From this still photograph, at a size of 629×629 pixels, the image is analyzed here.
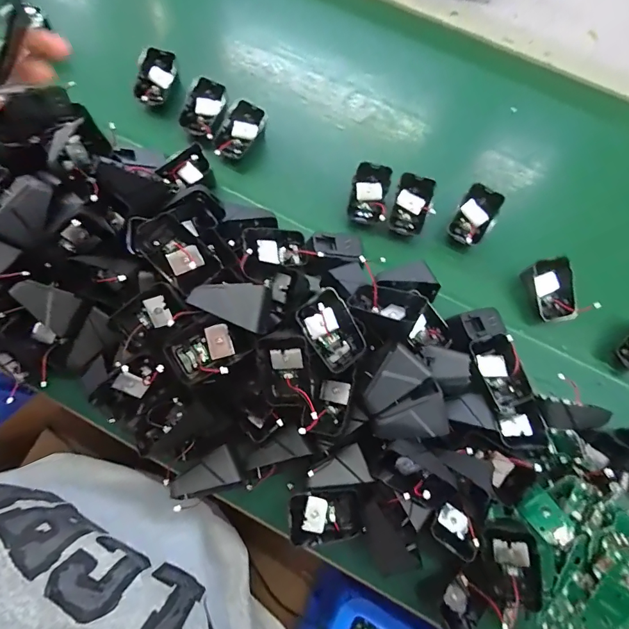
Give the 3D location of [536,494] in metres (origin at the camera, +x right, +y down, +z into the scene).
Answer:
(0.211, 0.170, 0.374)

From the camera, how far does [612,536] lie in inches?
14.24

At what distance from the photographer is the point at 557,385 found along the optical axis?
424mm

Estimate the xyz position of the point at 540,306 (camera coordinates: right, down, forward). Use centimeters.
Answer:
(25.5, -0.9, 44.4)

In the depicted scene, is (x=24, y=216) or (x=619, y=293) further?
(x=619, y=293)

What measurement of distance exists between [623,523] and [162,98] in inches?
27.59

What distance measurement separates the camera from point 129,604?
0.22 m

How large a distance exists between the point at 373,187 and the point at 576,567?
0.43m

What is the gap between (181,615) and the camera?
23.3 centimetres

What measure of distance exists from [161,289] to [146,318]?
4.1cm

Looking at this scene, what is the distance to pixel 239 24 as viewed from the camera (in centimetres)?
64.7

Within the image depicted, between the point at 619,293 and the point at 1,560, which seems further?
the point at 619,293

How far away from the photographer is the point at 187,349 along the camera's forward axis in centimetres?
34.4

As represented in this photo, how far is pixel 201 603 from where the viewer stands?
25.9cm

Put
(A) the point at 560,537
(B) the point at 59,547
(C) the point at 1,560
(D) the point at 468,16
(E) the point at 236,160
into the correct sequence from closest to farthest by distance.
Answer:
1. (C) the point at 1,560
2. (B) the point at 59,547
3. (A) the point at 560,537
4. (E) the point at 236,160
5. (D) the point at 468,16

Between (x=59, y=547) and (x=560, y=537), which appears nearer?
(x=59, y=547)

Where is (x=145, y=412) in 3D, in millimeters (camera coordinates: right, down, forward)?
(-156, 90, 362)

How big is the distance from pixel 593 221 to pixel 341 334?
540mm

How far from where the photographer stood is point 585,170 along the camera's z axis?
0.63m

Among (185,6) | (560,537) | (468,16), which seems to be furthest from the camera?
(185,6)

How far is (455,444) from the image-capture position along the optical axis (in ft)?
1.24

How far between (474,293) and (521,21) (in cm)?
45.6

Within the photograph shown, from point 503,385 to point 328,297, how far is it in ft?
0.66
